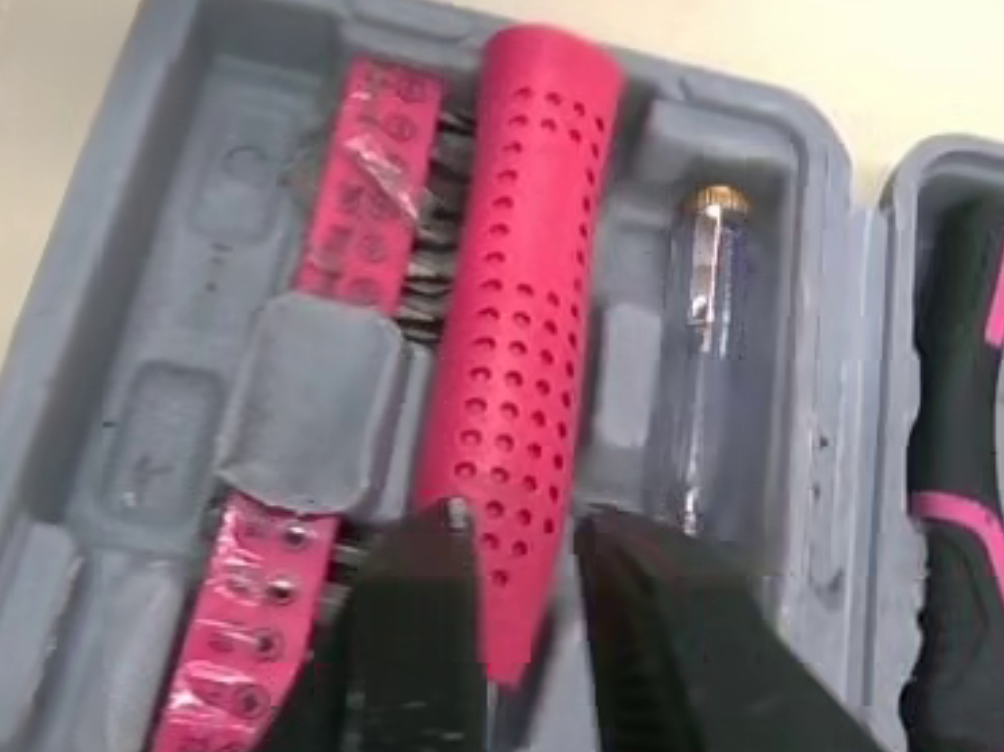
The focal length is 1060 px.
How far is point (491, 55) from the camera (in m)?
0.169
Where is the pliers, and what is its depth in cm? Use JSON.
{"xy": [975, 623], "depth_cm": 15.3}
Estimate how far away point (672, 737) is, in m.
0.065
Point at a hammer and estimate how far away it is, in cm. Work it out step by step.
Location: (512, 315)
Endpoints: (439, 344), (583, 368)
Apparent span = √((583 - 439)² + (368 - 344)²) = 146 px
Real span ≈ 2.2 cm
Distance = focal length · real span / apparent span = 1060 · 2.2 / 146 = 16.0 cm
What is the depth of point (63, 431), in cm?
15.0
